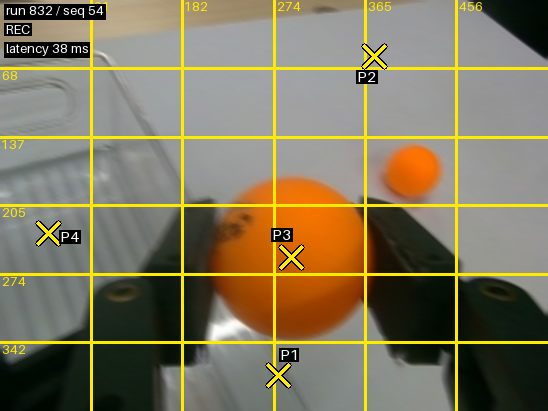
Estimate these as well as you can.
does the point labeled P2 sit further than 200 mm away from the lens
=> yep
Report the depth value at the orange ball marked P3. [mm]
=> From where the picture was taken, the orange ball marked P3 is about 68 mm away.
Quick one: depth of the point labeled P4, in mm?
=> As far as I can tell, the point labeled P4 is 208 mm from the camera.
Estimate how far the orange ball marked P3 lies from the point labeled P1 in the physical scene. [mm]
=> The real-world distance between the point labeled P1 and the orange ball marked P3 is approximately 160 mm.
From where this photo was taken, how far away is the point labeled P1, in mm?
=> Looking through the camera, the point labeled P1 is about 204 mm away.
